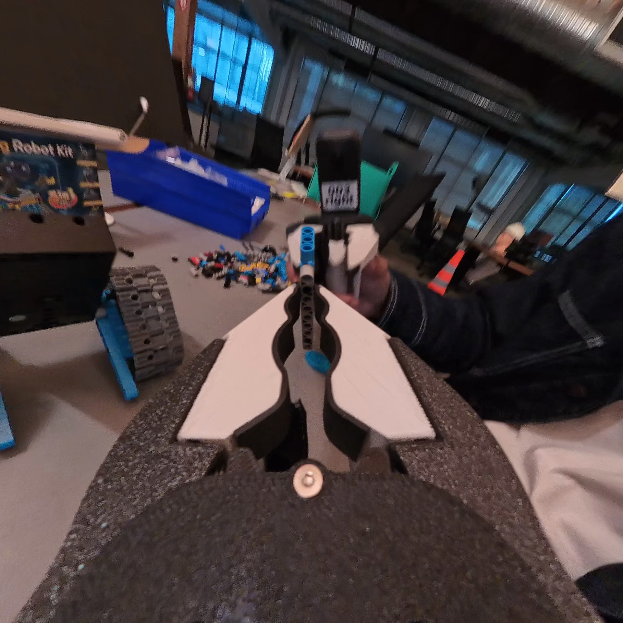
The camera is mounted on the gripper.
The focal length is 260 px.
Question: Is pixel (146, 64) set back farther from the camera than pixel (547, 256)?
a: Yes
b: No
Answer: b: No

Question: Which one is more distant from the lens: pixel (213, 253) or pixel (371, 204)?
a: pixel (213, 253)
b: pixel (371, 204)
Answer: b: pixel (371, 204)

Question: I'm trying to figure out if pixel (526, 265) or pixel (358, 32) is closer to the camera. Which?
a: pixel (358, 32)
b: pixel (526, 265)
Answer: b: pixel (526, 265)

